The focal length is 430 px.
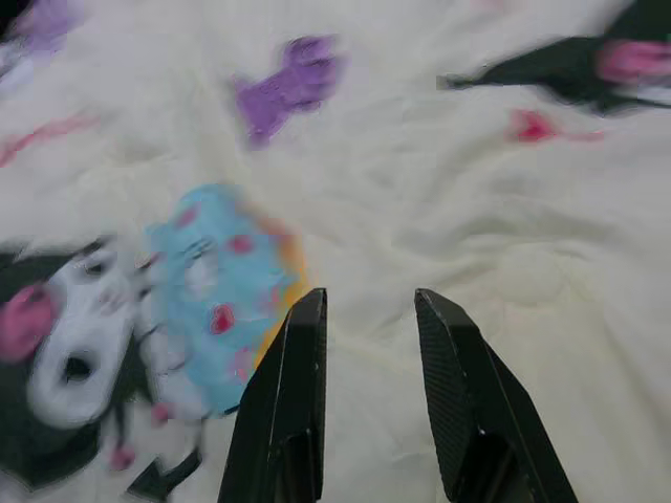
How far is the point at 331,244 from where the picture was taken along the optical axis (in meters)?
0.273

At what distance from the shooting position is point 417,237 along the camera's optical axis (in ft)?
0.885

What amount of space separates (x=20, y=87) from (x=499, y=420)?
0.520m

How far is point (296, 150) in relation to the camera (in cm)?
31.7

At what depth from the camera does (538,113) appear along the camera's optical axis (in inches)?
11.16

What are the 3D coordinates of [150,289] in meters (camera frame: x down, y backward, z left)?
(0.026, -0.267, 0.115)

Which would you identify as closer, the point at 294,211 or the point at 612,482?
the point at 612,482

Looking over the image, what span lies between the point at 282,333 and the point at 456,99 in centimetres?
27.4

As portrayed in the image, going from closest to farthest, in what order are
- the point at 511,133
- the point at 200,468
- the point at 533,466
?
the point at 533,466 → the point at 200,468 → the point at 511,133

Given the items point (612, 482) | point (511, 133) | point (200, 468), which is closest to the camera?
point (612, 482)

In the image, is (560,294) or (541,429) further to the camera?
(560,294)

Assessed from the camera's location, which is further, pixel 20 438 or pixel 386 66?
pixel 386 66

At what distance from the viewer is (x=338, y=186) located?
29.4 cm

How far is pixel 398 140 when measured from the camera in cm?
31.0

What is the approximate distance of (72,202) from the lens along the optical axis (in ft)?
1.088

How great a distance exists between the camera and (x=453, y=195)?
281 mm

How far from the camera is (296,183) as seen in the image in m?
0.298

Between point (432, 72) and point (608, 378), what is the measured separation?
243mm

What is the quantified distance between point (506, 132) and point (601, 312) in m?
0.129

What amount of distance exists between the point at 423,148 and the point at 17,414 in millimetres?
297

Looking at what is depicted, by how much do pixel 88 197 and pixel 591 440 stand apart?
0.358m

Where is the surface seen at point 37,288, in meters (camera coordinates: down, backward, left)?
(0.026, -0.273, 0.189)

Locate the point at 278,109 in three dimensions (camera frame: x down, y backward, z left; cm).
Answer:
(-11.3, -35.2, 4.7)
